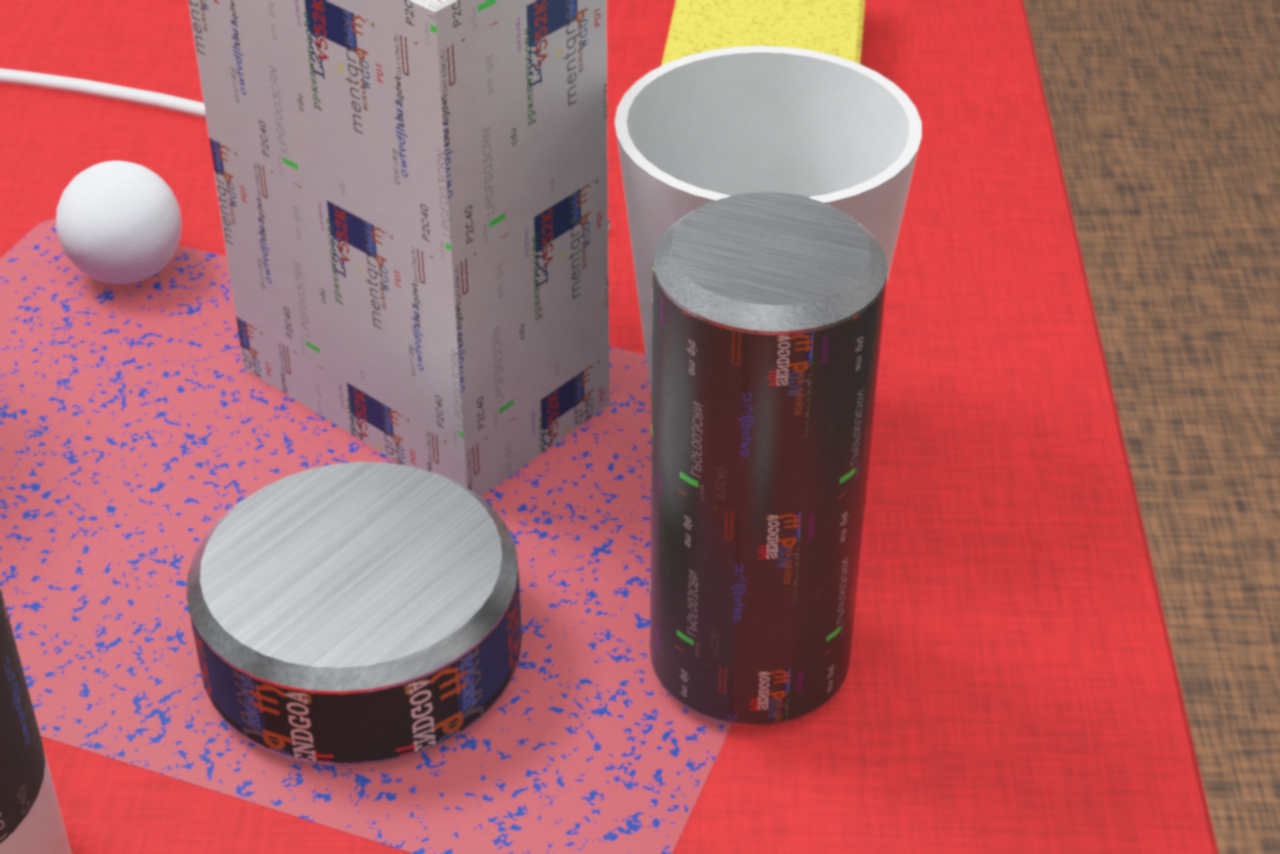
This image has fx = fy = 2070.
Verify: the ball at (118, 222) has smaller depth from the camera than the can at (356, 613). No.
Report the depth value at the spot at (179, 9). 831mm.
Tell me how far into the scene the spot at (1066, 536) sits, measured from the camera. 591mm.
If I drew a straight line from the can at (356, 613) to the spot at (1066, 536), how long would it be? 207mm.
